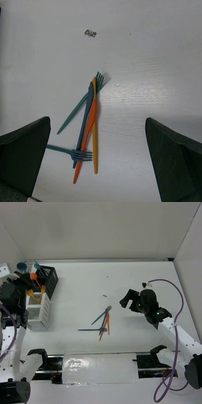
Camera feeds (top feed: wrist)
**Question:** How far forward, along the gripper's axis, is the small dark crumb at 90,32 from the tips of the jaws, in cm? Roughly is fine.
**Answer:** 23cm

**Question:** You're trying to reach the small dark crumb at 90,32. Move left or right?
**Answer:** left

